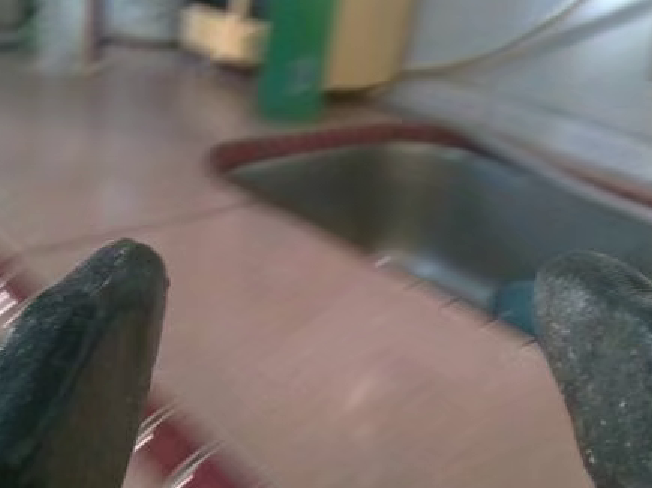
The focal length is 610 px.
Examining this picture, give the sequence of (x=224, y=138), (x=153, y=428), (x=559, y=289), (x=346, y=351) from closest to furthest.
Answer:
(x=559, y=289)
(x=153, y=428)
(x=346, y=351)
(x=224, y=138)

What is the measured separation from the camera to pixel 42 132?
0.402 m

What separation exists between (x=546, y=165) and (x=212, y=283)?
411mm

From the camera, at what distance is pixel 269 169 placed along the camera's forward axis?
0.475 metres

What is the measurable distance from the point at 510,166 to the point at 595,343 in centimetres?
53.0

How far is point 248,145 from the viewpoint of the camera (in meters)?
0.464

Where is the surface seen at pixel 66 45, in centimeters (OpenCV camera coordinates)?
(-23.7, -18.2, 54.2)

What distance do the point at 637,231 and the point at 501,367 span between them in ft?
1.140

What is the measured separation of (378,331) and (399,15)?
1.670ft

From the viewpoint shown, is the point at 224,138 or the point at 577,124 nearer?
the point at 224,138

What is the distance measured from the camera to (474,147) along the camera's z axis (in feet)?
2.010

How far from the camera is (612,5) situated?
0.579 metres

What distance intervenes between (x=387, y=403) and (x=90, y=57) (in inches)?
19.19

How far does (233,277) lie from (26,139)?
0.672 feet

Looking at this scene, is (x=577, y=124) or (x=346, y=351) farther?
(x=577, y=124)

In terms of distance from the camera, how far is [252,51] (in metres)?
0.640

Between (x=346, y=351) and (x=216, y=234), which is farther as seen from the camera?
(x=216, y=234)

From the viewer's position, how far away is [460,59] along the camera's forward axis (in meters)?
0.681

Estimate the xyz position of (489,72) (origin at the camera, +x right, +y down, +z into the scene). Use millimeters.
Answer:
(179, -188, 665)

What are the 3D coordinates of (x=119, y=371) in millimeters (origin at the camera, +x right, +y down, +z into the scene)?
(-26, 16, 75)

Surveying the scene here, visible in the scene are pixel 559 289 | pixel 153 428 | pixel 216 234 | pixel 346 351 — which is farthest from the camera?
pixel 216 234

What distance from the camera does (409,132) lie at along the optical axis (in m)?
0.619

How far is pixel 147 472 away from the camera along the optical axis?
17.1 centimetres
